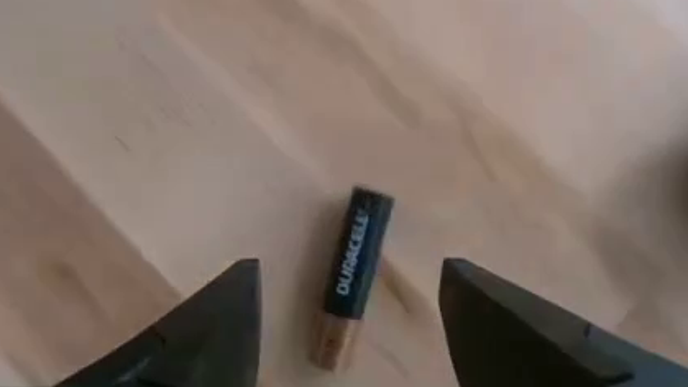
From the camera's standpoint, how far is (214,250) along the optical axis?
137mm

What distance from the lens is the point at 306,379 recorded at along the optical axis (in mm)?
135

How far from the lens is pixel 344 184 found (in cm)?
13.8

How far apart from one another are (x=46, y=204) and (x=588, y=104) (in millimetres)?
143

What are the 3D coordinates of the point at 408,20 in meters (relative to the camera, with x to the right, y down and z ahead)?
(0.016, -0.045, 0.140)

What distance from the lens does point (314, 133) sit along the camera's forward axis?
0.454 feet

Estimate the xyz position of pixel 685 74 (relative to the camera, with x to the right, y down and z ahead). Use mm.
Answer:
(86, -30, 139)

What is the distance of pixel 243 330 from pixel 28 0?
117 mm

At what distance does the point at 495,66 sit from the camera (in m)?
0.139

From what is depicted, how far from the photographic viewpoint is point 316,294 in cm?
13.6

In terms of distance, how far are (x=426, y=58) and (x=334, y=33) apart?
0.025 meters

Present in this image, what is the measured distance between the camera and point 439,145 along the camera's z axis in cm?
13.8

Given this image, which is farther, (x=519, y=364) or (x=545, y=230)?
(x=545, y=230)

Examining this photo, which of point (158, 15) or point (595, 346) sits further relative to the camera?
point (158, 15)

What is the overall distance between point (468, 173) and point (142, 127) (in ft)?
0.282

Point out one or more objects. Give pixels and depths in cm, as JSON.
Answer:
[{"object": "wooden table", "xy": [20, 89], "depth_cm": 13.9}]

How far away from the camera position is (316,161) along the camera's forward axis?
138 millimetres
